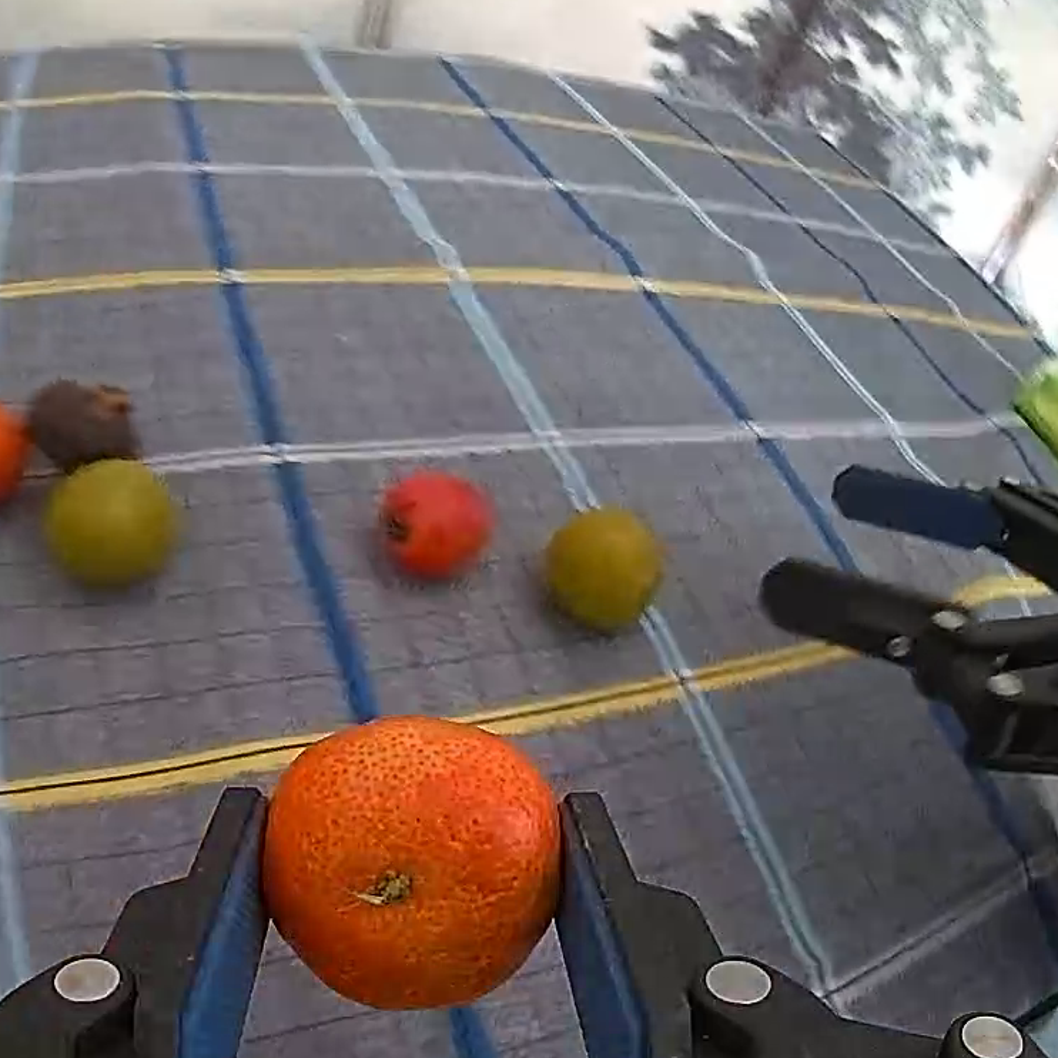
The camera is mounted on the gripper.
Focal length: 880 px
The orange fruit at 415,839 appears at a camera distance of 10.0 cm.
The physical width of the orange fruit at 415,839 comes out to 3.7 cm.
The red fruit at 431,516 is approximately 3.2 cm in width.
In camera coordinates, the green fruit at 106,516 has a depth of 22.2 cm.
